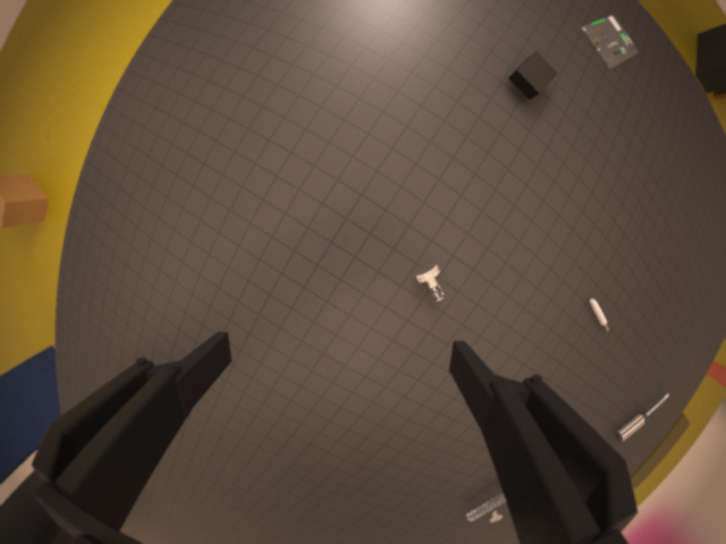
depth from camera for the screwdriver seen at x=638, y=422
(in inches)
10.5 in.

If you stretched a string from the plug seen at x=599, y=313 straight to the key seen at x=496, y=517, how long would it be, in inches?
13.6 in

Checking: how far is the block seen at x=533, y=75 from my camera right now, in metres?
About 0.178 m from the camera.

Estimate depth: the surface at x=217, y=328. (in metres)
Somewhere near 0.247 m.

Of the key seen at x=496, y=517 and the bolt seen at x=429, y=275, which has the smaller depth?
The bolt is the nearer one.

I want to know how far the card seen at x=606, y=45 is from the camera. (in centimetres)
Looks like 17.5 cm.

